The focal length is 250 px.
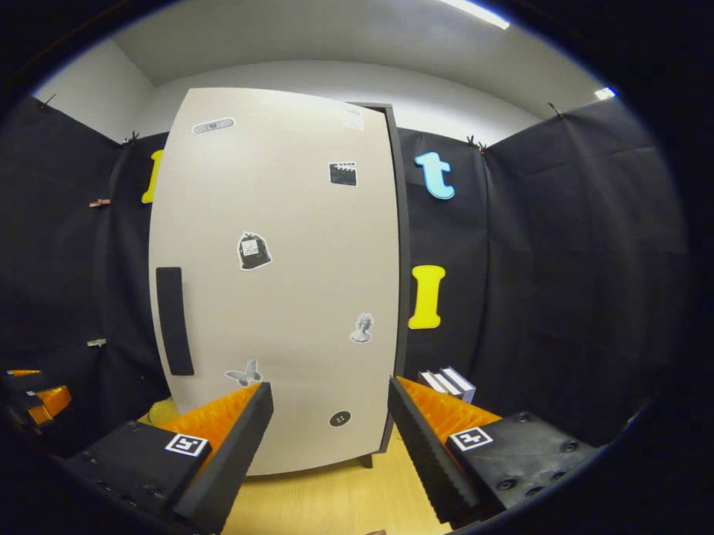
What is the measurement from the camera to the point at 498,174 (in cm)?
86.0

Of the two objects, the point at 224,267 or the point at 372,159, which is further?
the point at 372,159

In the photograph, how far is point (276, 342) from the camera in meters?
0.267

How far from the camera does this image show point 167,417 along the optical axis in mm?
341

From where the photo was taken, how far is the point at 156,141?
632mm

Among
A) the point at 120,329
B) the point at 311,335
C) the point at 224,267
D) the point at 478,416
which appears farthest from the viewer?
the point at 120,329

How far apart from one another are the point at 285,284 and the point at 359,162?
212mm

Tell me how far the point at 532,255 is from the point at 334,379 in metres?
0.808

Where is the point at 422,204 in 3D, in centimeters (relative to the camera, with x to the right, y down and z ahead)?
(25.1, -26.4, 87.5)

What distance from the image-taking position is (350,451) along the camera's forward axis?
32.3 cm

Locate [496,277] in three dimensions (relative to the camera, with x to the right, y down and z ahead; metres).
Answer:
(0.562, 0.040, 0.874)

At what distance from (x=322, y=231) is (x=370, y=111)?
0.254 m

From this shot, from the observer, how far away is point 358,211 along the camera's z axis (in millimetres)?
314

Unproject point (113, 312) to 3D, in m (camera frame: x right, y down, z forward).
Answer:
(-0.927, 0.196, 0.582)

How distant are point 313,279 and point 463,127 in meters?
1.266

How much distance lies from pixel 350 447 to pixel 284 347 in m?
0.267

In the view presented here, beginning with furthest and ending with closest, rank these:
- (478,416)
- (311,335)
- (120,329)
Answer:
(120,329) → (311,335) → (478,416)

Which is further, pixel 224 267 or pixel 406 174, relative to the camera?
pixel 406 174

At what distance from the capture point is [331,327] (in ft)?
0.981

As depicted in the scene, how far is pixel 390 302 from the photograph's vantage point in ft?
1.113

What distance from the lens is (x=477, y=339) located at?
3.005 ft

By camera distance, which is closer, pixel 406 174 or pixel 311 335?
pixel 311 335

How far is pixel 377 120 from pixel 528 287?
77.5 centimetres
